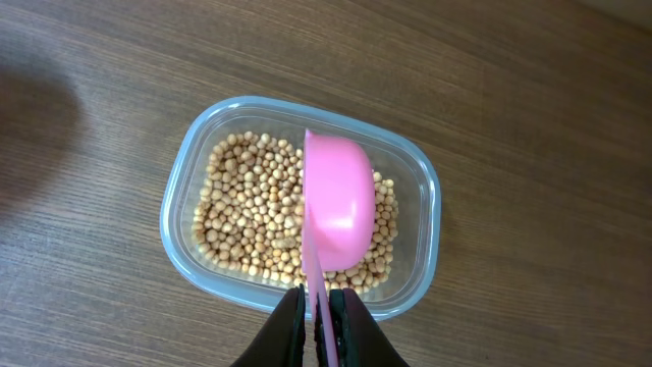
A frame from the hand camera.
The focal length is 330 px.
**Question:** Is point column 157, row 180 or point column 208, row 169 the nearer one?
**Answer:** point column 208, row 169

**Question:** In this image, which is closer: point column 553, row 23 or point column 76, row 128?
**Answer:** point column 76, row 128

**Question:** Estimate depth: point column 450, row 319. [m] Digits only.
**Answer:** 0.267

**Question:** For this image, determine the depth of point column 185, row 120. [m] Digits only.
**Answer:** 0.261

